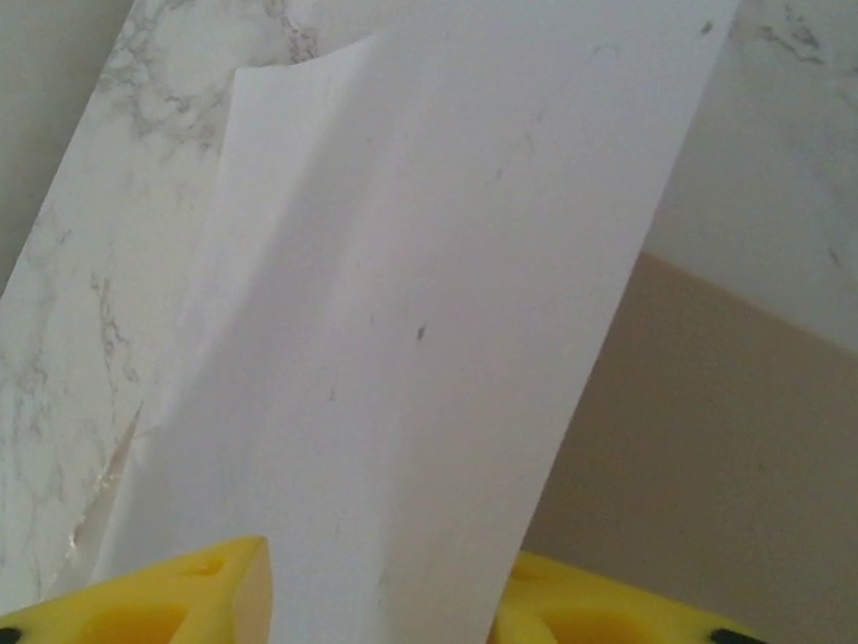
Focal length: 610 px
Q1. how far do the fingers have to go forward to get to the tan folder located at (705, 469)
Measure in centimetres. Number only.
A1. 1.7

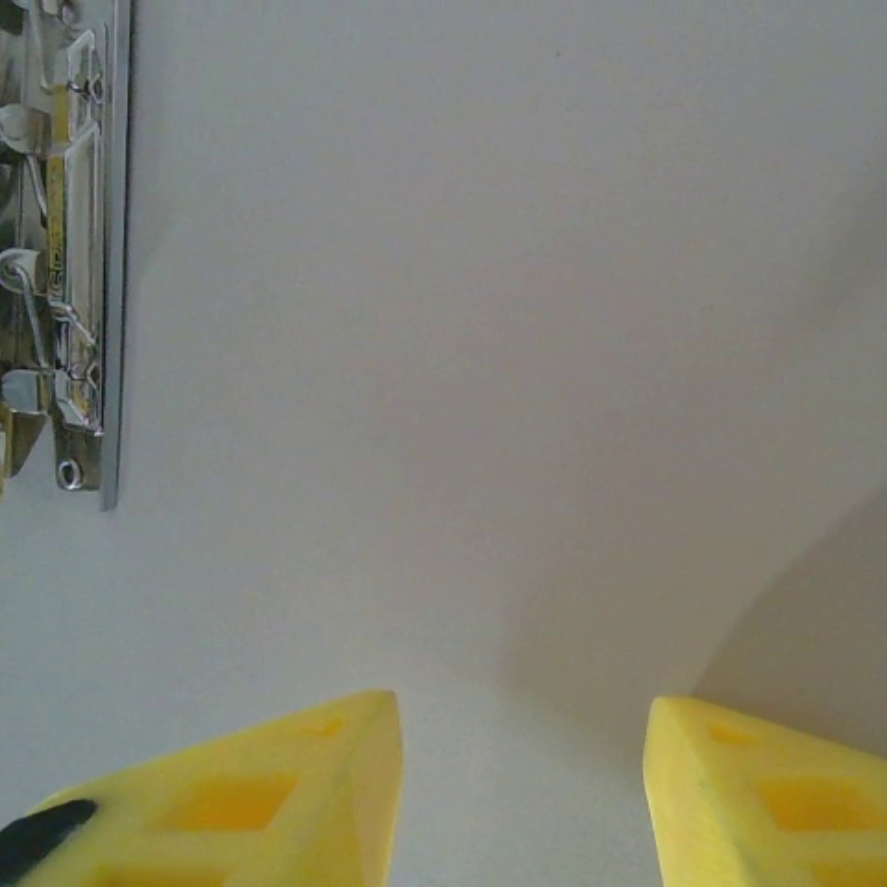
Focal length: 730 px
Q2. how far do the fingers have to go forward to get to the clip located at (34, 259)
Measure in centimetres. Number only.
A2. 6.1

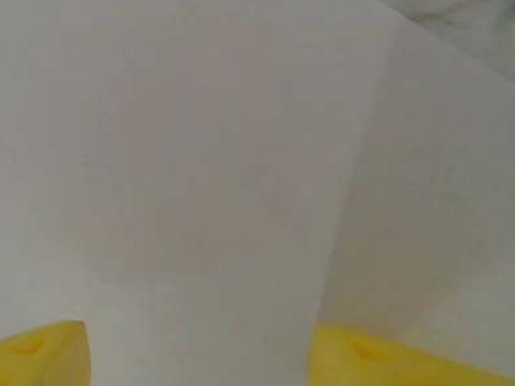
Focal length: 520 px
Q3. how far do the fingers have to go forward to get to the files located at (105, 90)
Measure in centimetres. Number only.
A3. 2.8

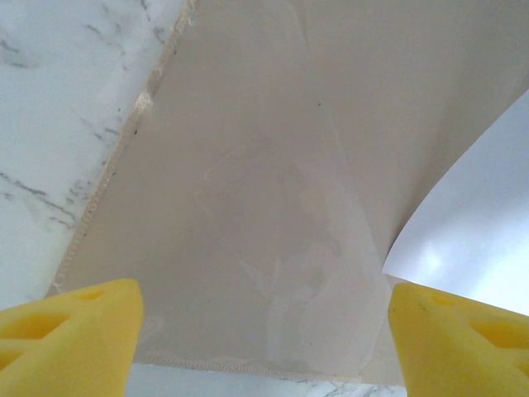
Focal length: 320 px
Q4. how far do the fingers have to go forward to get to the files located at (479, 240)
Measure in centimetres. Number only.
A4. 14.2

